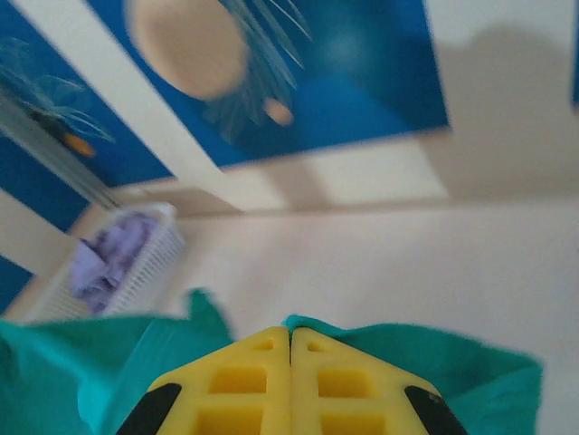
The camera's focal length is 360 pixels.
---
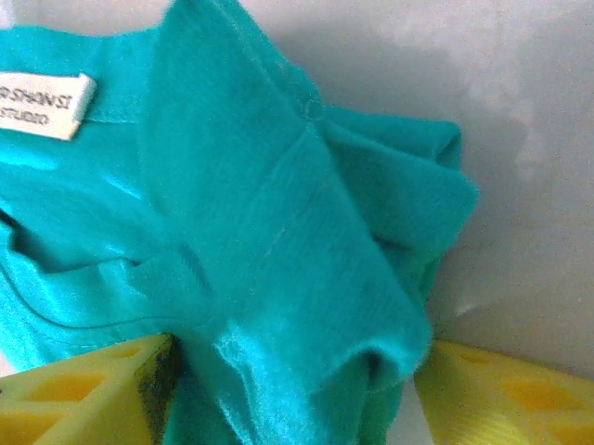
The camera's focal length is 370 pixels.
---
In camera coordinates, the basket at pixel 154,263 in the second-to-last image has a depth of 0.691 m.
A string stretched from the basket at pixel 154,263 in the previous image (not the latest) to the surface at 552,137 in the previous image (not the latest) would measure 0.665 m.
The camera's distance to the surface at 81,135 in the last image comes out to 0.094 m.
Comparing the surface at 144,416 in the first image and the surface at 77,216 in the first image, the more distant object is the surface at 77,216 in the first image.
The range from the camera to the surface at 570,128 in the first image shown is 0.414 m.
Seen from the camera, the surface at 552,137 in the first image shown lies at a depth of 0.429 m.
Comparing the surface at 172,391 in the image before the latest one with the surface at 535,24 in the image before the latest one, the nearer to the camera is the surface at 172,391 in the image before the latest one.
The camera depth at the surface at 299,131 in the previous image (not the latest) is 0.549 m.
